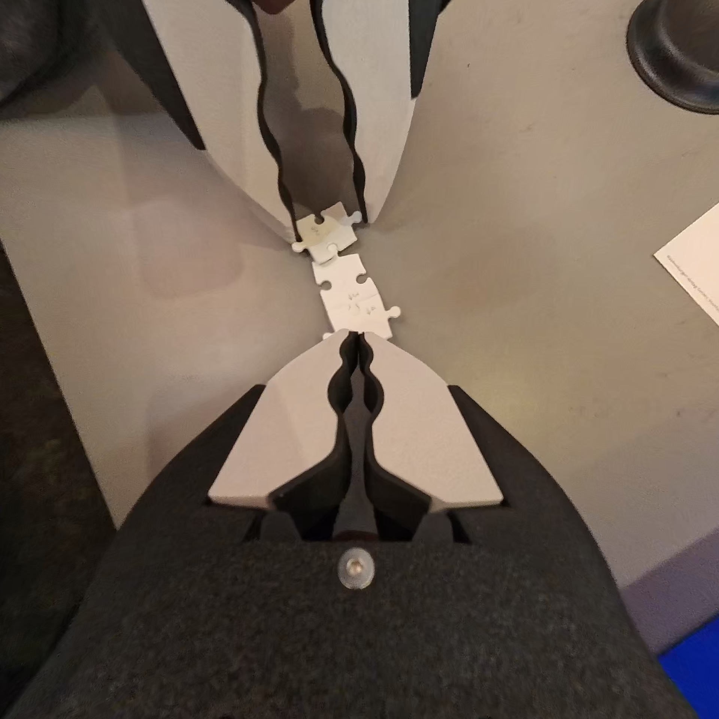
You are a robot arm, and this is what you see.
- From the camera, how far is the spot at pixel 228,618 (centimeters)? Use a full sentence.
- From the lens, the spot at pixel 228,618 is about 4.3 centimeters away.
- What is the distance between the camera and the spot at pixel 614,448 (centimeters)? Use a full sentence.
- The spot at pixel 614,448 sits 14.8 centimeters from the camera.
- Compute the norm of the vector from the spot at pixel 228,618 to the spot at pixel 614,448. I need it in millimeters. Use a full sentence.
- As the crow flies, the spot at pixel 228,618 to the spot at pixel 614,448 is 178 millimeters.
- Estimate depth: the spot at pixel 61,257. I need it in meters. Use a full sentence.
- Along the camera's viewing axis, the spot at pixel 61,257 is 0.159 meters out.
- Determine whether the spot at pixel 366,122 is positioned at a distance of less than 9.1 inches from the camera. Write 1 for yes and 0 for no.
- 1
